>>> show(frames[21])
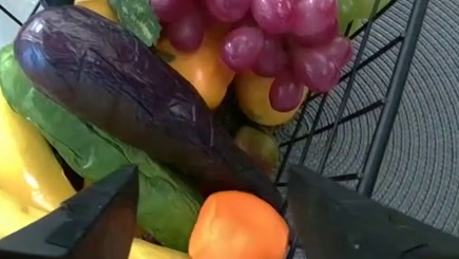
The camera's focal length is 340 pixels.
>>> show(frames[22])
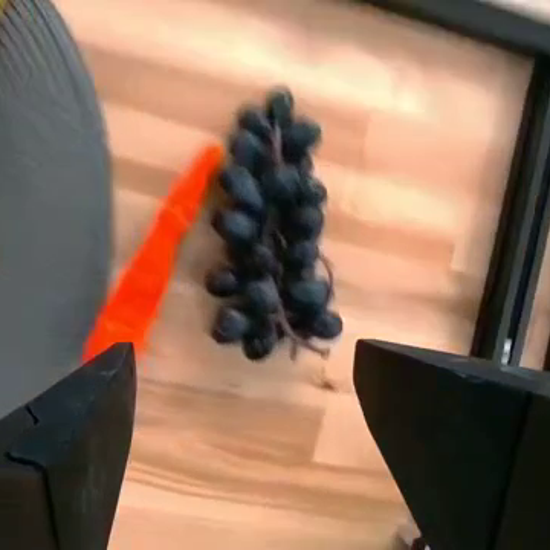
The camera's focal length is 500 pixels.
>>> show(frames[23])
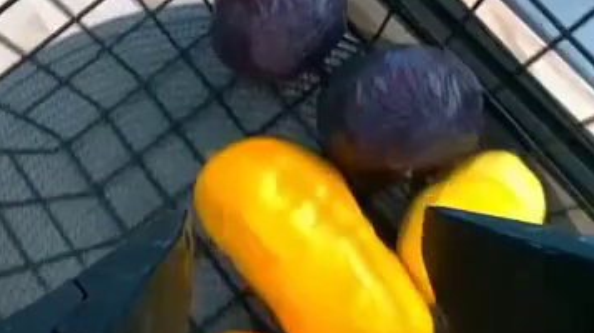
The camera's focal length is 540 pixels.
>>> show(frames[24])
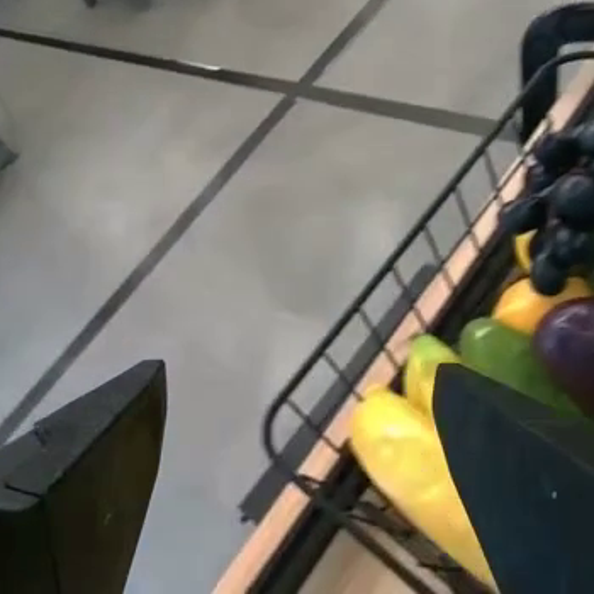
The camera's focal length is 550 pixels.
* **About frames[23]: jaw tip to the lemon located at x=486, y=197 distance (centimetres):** 13
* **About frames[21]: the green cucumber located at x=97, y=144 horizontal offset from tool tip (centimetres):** left 5
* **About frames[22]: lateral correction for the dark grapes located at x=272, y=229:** right
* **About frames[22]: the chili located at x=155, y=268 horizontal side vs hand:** left
